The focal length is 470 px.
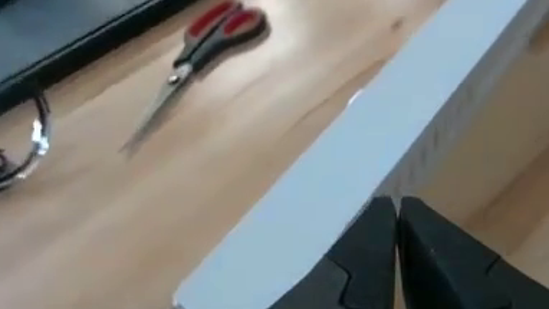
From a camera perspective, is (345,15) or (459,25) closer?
(459,25)

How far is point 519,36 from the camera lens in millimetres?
292

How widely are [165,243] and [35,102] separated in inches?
9.23

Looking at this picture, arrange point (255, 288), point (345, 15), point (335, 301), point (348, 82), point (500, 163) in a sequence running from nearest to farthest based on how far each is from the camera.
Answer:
1. point (335, 301)
2. point (255, 288)
3. point (500, 163)
4. point (348, 82)
5. point (345, 15)

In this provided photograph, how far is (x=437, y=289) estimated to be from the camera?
0.223ft

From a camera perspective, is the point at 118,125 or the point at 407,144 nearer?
the point at 407,144

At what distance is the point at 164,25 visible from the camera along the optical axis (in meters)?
0.491

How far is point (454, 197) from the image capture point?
0.892 ft

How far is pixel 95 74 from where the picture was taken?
47.5 centimetres

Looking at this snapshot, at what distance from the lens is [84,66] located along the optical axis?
487 mm

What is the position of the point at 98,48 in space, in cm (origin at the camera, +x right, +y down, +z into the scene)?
(-17.0, -10.5, 48.5)

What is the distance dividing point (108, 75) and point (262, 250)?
29.8cm

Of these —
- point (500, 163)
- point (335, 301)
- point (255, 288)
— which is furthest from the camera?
point (500, 163)

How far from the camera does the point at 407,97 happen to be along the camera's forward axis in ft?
0.846

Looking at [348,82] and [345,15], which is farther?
[345,15]

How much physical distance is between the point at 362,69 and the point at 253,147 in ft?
0.346

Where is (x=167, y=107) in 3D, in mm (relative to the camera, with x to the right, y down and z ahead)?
(-89, -41, 412)

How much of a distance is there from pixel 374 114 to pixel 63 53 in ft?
1.144

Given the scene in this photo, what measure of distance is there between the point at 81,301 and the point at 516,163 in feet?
0.947

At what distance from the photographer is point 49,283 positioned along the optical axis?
1.106 ft

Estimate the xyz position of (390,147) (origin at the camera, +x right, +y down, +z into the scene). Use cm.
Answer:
(6.1, -0.4, 24.1)

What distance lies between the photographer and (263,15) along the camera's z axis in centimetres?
44.0

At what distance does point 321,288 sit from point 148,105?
0.377 meters
